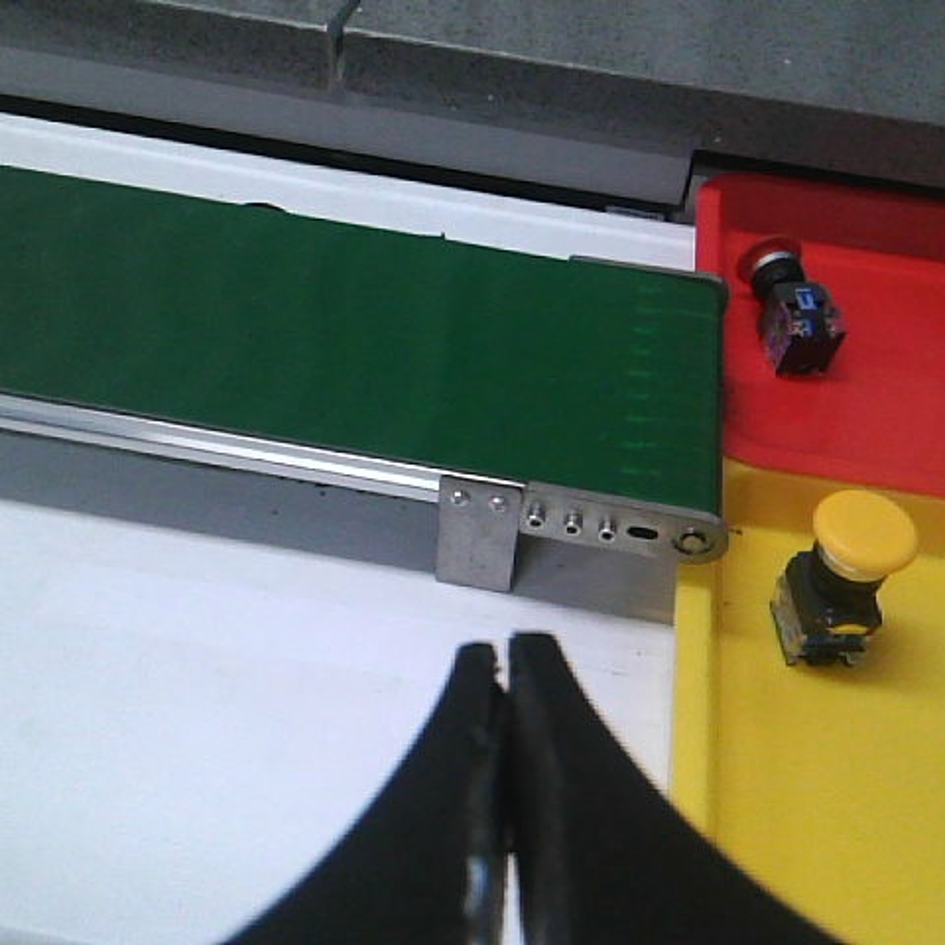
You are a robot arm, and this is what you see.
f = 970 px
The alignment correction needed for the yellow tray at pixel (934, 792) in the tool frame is 16.1 cm right and 18.1 cm down.
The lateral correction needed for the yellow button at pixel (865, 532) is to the right.
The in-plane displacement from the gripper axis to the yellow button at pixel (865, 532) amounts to 13.1 cm right and 8.3 cm down.
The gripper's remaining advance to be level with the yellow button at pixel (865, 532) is 22.8 cm.
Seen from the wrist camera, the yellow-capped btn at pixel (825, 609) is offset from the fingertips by 12.3 cm right.
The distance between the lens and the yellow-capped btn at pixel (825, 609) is 37.9 cm.
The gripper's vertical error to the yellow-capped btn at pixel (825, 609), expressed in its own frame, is 12.0 cm down.
